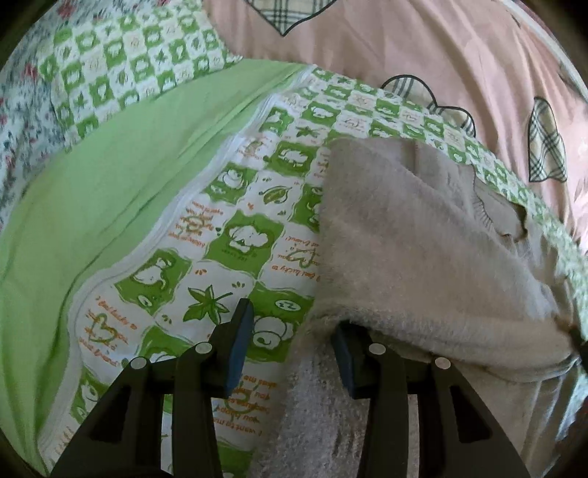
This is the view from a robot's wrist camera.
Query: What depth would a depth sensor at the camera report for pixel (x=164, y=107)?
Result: About 245mm.
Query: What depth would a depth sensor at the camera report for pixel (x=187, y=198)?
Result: About 168mm.
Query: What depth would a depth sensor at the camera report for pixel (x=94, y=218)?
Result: About 145mm.
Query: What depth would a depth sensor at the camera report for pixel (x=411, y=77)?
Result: About 275mm.
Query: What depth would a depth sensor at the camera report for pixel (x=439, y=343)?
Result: About 101mm.
